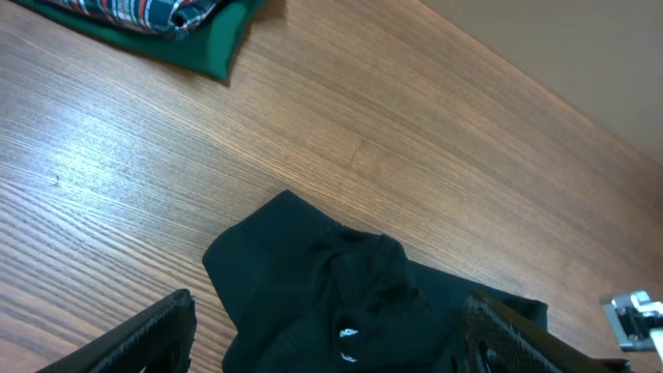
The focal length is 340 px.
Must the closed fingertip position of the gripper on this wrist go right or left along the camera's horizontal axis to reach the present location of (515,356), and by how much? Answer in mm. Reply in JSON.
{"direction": "right", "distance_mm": 40}

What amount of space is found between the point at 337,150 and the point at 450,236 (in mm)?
190

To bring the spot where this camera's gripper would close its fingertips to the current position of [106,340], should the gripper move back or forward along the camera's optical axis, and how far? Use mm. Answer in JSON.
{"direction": "back", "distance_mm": 31}

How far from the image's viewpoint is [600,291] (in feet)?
1.714

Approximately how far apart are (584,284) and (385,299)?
0.375m

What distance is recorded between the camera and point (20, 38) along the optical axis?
0.329 metres

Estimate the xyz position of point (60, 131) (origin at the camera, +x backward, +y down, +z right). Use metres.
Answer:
(-0.321, -0.054, -0.262)

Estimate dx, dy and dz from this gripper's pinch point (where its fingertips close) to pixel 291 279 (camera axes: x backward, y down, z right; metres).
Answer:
(-0.227, 0.054, -0.038)

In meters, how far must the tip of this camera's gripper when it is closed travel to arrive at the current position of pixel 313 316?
0.239

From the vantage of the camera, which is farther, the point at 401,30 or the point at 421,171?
the point at 401,30

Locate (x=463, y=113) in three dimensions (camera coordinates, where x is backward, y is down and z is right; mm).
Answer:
(-514, -113, 201)

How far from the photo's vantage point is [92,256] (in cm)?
30.5

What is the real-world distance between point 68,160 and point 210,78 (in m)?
0.165

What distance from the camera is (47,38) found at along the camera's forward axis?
1.106 feet

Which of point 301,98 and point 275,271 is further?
point 301,98

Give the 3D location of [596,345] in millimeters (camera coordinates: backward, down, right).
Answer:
(-491, 234, 390)

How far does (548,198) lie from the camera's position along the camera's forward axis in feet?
1.749

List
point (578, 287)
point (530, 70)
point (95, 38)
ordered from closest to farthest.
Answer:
point (95, 38) < point (578, 287) < point (530, 70)

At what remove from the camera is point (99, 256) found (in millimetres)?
307

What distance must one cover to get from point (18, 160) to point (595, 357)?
0.746 m

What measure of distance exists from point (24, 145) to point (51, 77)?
0.243 ft

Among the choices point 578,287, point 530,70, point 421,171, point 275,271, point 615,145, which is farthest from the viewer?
point 615,145

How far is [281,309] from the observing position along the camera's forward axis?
1.023 feet

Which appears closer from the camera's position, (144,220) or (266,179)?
(144,220)

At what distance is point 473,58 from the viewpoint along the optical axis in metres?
0.554

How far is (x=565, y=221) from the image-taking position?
534 mm

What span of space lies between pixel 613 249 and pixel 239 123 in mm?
630
